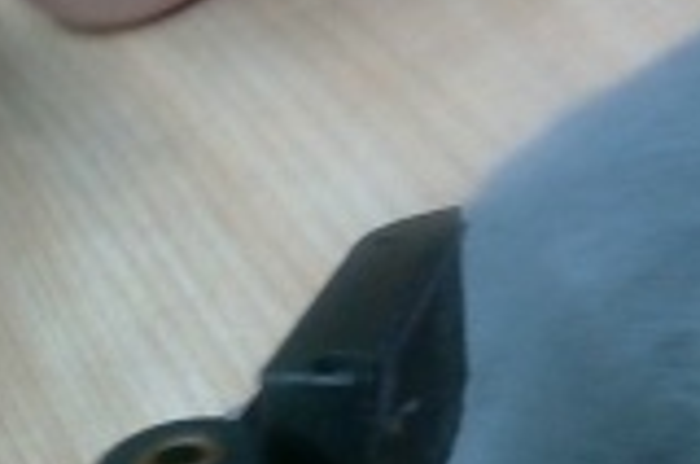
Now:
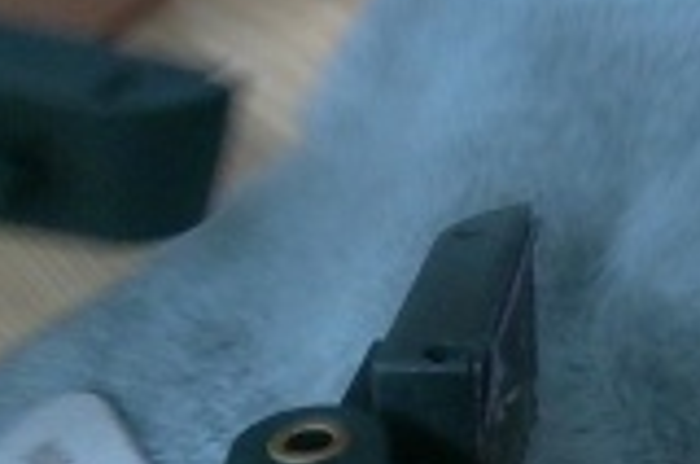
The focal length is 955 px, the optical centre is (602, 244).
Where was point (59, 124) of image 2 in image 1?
moved
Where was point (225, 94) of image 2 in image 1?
moved
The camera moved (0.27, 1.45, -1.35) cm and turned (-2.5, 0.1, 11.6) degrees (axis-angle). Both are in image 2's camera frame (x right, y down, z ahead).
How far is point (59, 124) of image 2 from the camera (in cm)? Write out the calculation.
Match in image 1: it moved, so can't triangulate
Depth by eye ≈ 8.8 cm
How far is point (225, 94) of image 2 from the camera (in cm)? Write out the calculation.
Match in image 1: it moved, so can't triangulate
Depth by eye ≈ 10.1 cm
